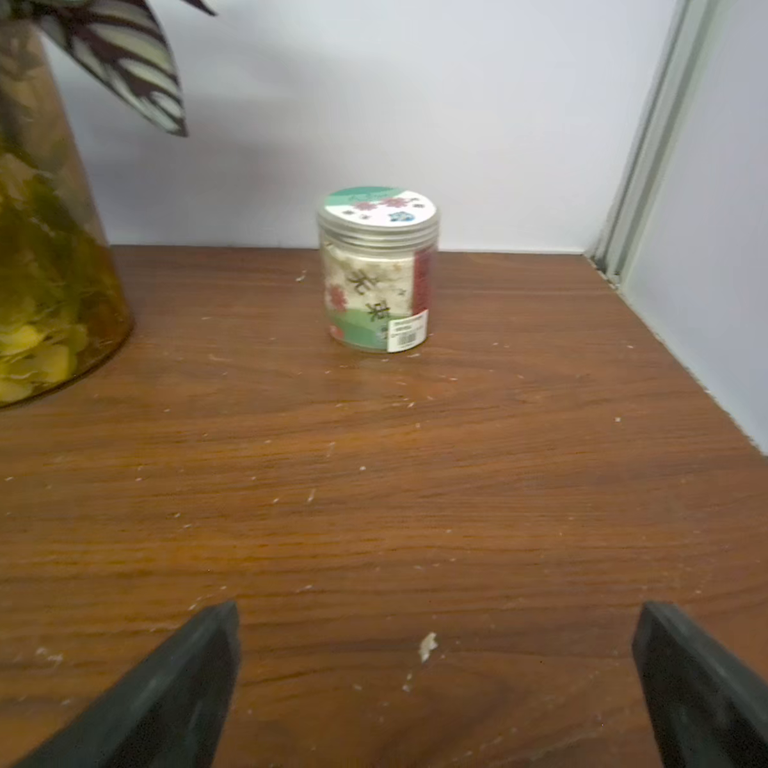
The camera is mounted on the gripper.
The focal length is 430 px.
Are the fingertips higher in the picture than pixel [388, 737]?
Yep.
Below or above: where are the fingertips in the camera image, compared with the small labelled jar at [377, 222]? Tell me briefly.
In the camera image, the fingertips are below the small labelled jar at [377, 222].
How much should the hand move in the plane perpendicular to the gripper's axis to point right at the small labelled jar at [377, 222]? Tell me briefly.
0.035 m to the left and 0.053 m up.
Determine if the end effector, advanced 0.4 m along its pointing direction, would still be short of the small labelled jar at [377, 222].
nope
